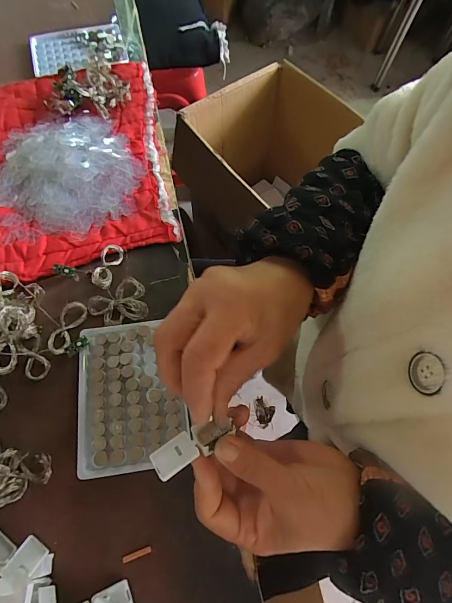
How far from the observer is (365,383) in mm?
230

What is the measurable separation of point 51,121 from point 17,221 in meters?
0.151

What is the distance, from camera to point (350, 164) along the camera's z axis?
30.8 centimetres

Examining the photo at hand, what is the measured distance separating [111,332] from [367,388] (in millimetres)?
229

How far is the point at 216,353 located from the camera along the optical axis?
0.183 m

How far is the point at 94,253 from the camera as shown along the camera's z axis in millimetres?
358

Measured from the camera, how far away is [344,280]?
0.254 m

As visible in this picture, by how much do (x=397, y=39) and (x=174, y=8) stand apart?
3.540 ft

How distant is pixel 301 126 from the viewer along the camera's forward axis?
1.015 metres

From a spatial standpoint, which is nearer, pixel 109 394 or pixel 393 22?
pixel 109 394

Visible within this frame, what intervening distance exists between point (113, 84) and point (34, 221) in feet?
0.718

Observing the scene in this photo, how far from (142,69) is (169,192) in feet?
0.726

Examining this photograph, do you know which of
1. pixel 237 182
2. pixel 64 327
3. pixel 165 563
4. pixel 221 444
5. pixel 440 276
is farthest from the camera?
pixel 237 182

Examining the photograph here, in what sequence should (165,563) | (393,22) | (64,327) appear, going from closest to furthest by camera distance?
(165,563) < (64,327) < (393,22)

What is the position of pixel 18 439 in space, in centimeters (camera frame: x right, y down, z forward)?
(-18.1, 12.0, 28.9)

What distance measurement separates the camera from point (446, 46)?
148.6 cm

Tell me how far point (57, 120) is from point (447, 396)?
50.2 centimetres

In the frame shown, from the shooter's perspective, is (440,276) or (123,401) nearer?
(440,276)

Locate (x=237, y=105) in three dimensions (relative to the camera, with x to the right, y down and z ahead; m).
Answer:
(0.027, -0.489, 0.846)

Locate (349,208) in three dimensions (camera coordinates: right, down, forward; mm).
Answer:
(97, -73, 267)

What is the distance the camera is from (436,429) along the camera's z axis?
0.194 m

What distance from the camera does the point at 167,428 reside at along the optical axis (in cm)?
28.5
